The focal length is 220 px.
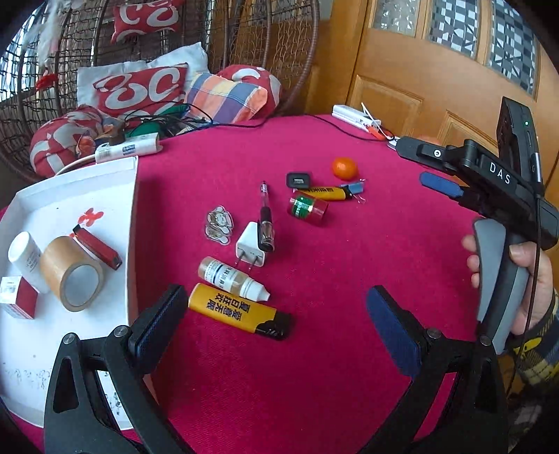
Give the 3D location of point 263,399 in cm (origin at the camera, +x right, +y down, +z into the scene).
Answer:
(-0.9, 11.6, 11.2)

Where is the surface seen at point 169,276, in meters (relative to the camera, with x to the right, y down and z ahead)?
(-0.095, 0.042, 0.171)

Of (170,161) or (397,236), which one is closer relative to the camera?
(397,236)

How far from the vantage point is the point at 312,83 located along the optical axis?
65.3 centimetres

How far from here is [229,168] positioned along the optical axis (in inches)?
12.00

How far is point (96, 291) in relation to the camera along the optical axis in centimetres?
13.3

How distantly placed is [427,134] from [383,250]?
1.576 ft

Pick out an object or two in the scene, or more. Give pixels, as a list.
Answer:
- shallow white rectangular tray [130,210]
- small clear dropper bottle [232,279]

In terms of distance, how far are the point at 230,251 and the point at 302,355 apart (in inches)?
4.47

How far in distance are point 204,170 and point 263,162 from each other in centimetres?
9.2

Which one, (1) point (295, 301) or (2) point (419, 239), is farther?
(2) point (419, 239)

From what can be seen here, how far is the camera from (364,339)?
15.1 centimetres

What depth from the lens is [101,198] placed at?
0.22 m

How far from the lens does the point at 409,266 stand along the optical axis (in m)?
0.21

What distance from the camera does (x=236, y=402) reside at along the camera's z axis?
0.355 ft

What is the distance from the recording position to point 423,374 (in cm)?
4.4

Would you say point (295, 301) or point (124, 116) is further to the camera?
point (124, 116)

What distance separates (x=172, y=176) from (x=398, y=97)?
63.2 centimetres
